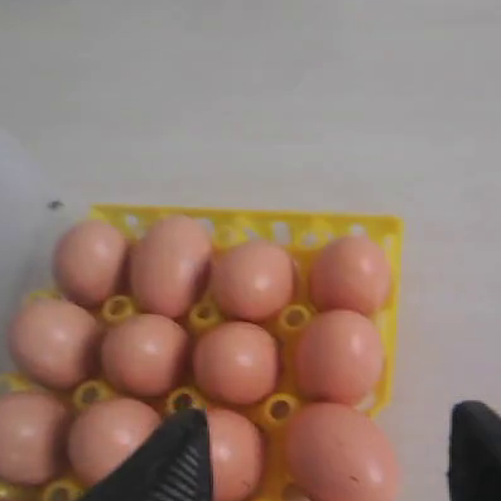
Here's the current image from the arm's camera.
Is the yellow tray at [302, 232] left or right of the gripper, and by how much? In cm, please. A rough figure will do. In the left-right direction, the yellow tray is displaced from the claw by 1 cm left.
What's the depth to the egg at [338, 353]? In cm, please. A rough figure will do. In this image, the depth of the egg at [338, 353] is roughly 28 cm.
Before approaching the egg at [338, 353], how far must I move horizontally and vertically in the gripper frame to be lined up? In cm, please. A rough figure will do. To center the egg at [338, 353] on the tool axis, the gripper moves 1 cm right and 6 cm down.
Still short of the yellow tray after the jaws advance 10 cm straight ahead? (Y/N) Y
